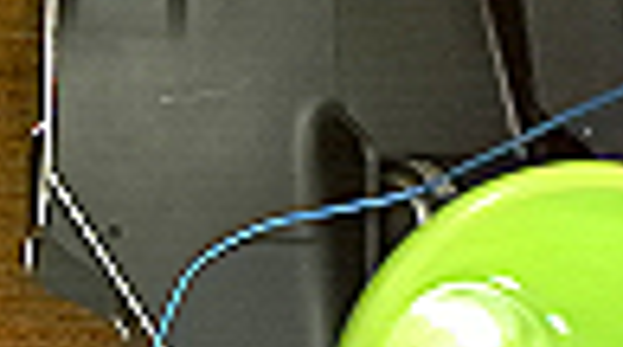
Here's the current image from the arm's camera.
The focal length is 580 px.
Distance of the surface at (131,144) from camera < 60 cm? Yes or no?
Yes
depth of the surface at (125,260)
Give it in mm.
It's roughly 384 mm from the lens.
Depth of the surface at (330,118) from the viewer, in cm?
Maybe 45.7 cm.
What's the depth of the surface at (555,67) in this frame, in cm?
57.5 cm from the camera.
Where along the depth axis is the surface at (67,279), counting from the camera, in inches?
I'd estimate 17.4 in.
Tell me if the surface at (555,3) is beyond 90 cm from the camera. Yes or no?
No
